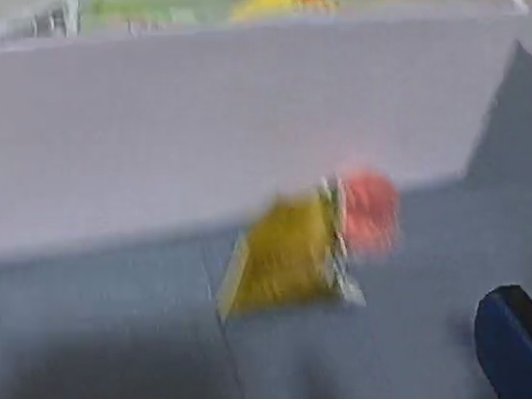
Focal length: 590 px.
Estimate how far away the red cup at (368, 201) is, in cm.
30.2
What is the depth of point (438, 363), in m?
0.245
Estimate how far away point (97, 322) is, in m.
0.247
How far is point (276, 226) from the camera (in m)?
0.271
